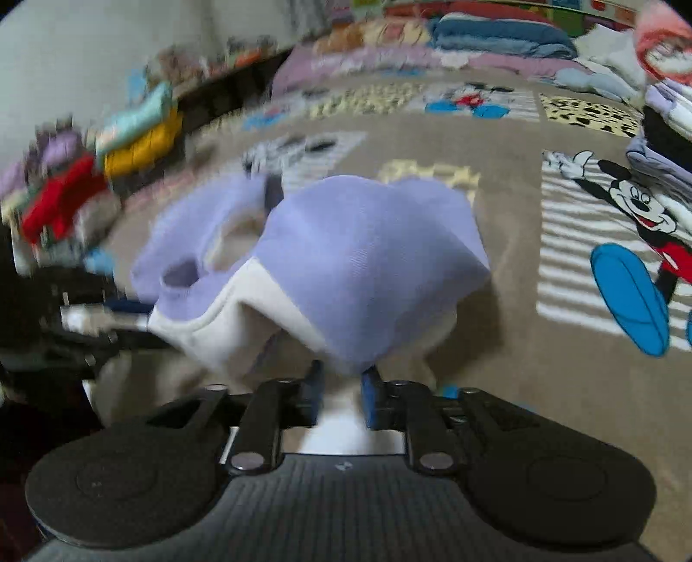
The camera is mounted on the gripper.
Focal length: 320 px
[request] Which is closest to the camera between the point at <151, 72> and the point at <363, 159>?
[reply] In the depth comparison of the point at <151, 72> and the point at <363, 159>, the closer one is the point at <363, 159>.
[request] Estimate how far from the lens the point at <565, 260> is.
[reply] The depth at the point at <565, 260> is 240 mm.
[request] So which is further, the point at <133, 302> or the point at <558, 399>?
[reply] Between the point at <133, 302> and the point at <558, 399>, the more distant from the lens is the point at <133, 302>.
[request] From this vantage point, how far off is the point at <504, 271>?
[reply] Seen from the camera, the point at <504, 271> lies at a depth of 252 mm.
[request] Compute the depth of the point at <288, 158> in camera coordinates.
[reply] The point at <288, 158> has a depth from the camera of 536 mm.
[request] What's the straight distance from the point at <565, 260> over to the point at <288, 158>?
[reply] The point at <288, 158> lies at a distance from the point at <565, 260> of about 470 mm.
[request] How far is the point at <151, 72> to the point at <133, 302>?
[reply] The distance separating the point at <151, 72> and the point at <133, 302> is roughly 1949 mm.
